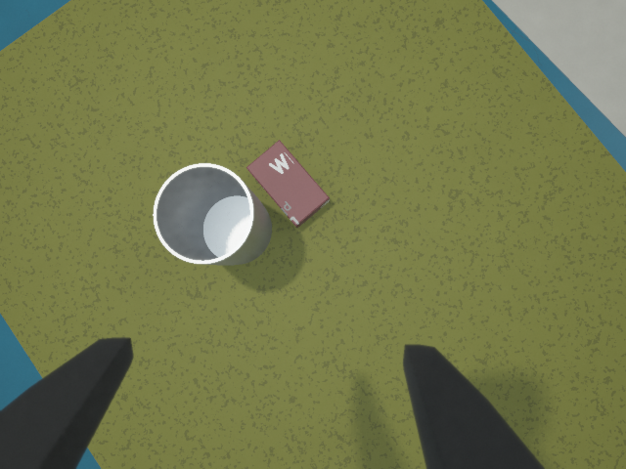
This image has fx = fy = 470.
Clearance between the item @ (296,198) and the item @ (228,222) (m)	0.008 m
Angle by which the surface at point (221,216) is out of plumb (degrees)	90°
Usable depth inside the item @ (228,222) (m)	0.089 m
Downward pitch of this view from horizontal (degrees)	84°
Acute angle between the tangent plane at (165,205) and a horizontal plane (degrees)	90°
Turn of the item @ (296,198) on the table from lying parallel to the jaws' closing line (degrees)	49°
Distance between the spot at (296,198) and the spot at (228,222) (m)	0.056 m
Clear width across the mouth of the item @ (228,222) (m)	0.053 m
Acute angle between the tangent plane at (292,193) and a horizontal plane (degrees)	0°
